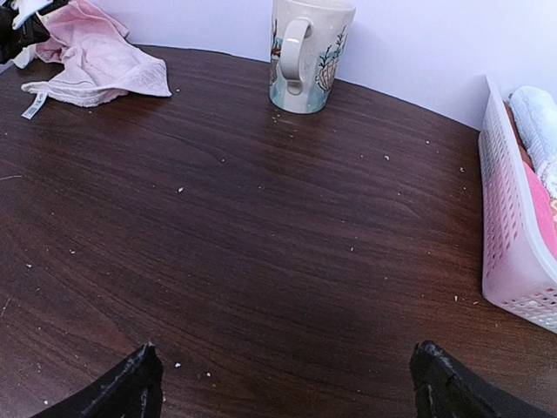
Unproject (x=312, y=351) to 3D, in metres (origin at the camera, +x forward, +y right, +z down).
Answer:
(0.186, 0.020, 0.099)

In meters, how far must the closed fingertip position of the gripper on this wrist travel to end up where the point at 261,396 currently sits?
0.099

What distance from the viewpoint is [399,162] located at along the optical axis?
0.319 m

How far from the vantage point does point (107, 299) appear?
18.6 centimetres

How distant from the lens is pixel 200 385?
162mm

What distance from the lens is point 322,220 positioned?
25.6cm

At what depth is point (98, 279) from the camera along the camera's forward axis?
194 millimetres

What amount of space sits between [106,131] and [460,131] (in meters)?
0.489

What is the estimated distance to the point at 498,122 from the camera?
0.871ft

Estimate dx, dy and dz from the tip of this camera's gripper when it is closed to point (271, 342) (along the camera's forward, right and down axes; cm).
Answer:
(9.5, -0.9, 3.8)

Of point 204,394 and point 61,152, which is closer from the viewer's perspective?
point 204,394

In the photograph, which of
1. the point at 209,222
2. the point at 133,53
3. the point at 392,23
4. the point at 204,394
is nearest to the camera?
the point at 204,394

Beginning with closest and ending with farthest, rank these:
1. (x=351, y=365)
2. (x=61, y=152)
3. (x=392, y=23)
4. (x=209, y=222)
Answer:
(x=351, y=365)
(x=209, y=222)
(x=61, y=152)
(x=392, y=23)

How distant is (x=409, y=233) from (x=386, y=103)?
0.230 metres

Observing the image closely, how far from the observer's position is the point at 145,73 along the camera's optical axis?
32.8 centimetres

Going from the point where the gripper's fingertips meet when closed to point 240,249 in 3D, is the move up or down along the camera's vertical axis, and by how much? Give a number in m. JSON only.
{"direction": "up", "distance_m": 0.021}

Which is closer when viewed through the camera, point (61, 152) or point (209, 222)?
point (209, 222)

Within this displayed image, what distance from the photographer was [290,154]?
303 millimetres

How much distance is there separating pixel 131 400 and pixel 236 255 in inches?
6.14

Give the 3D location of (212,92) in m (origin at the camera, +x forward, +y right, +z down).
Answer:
(0.361, -0.092, -0.150)

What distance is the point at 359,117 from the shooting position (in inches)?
14.29

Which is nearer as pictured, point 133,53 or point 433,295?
point 433,295

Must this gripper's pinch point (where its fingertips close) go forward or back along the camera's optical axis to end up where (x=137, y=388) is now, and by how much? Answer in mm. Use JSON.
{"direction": "back", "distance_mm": 18}

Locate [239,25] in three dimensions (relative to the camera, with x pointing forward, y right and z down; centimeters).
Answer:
(39.8, -6.7, -28.2)

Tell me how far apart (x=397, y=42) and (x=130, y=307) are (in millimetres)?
442

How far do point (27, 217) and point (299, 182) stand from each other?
27.5cm

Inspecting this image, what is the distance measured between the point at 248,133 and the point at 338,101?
14.6 centimetres
